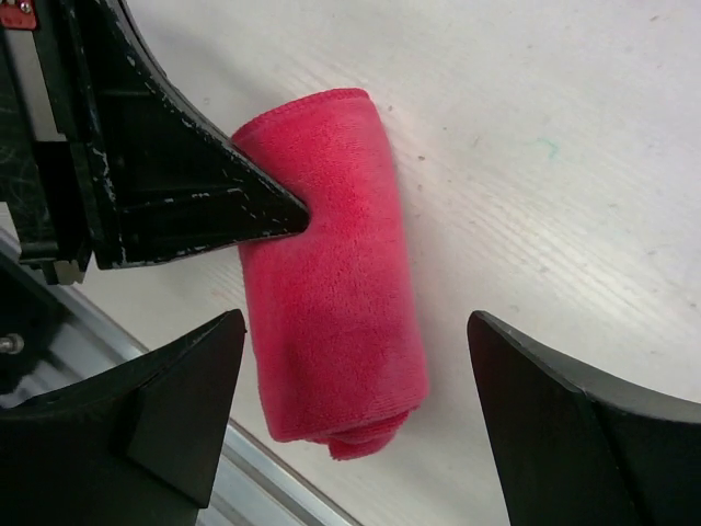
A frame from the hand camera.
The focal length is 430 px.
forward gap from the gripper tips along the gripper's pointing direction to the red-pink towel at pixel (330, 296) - 2.7 cm.
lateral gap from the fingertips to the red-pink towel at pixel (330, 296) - 1.1 cm left.
